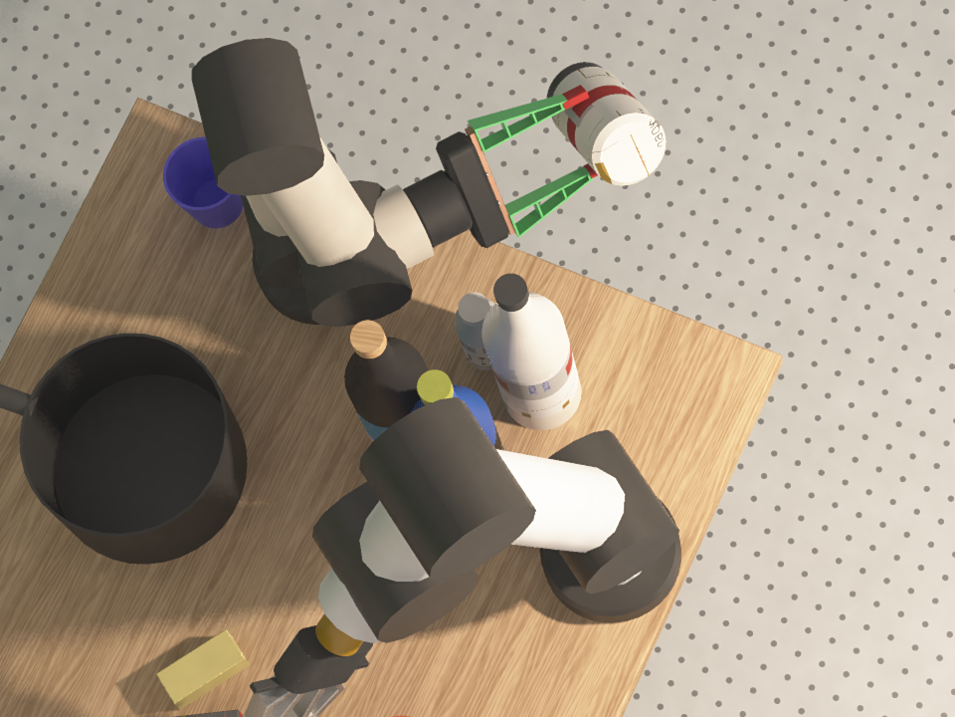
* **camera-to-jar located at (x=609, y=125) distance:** 2.9m.
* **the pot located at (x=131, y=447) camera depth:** 3.0m.
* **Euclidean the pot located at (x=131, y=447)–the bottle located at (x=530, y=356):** 0.5m.
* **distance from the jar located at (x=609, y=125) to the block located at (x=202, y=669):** 0.6m.
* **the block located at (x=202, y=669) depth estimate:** 2.9m.
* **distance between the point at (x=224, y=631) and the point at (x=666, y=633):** 0.8m.
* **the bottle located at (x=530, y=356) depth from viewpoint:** 2.8m.
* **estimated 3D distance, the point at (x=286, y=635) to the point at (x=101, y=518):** 0.2m.
